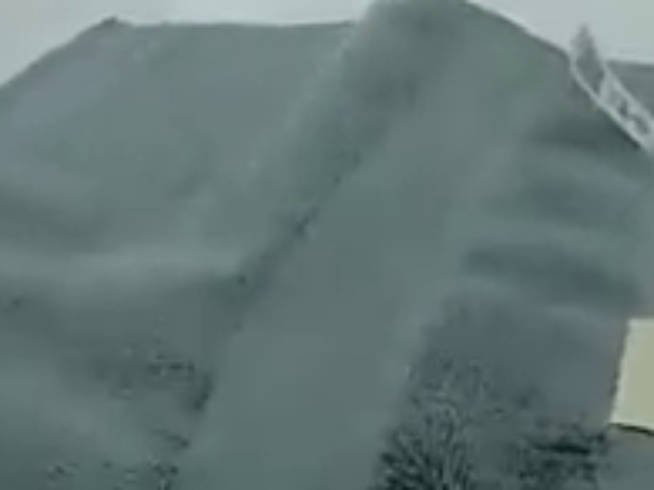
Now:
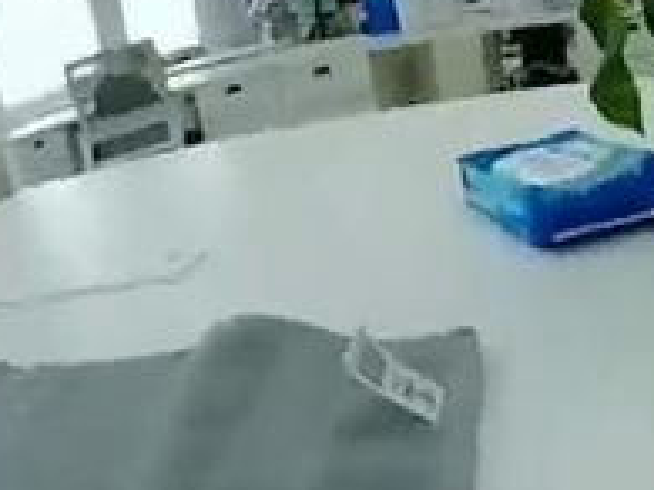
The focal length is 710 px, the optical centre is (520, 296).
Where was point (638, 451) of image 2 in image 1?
out of view
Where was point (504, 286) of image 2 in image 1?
out of view
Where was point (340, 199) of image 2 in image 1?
out of view
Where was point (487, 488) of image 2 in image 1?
out of view
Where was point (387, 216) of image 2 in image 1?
out of view
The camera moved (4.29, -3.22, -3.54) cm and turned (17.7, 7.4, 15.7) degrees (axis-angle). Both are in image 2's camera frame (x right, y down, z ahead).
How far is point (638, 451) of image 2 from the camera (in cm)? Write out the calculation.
Match in image 1: out of view, so can't triangulate
Estimated depth: about 25.6 cm
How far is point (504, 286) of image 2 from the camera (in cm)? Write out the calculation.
Match in image 1: out of view, so can't triangulate
Estimated depth: about 40.6 cm
